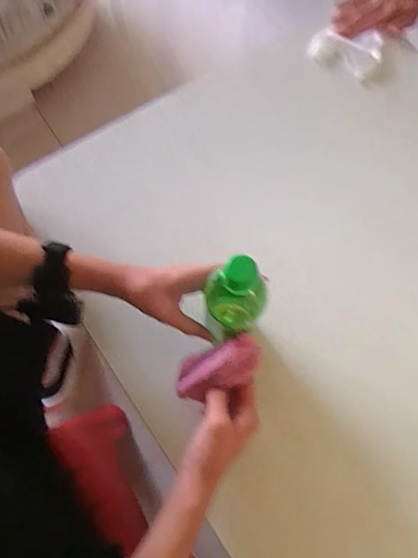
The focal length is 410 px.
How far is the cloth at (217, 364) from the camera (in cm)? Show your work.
Edge pixels: (176, 389), (259, 351)
Actual size ~ 10.1 cm
Apparent size = sqrt((259 - 176)**2 + (389 - 351)**2) = 91 px
Distance from the camera = focal length * actual size / apparent size = 410 * 10.1 / 91 = 45.5 cm
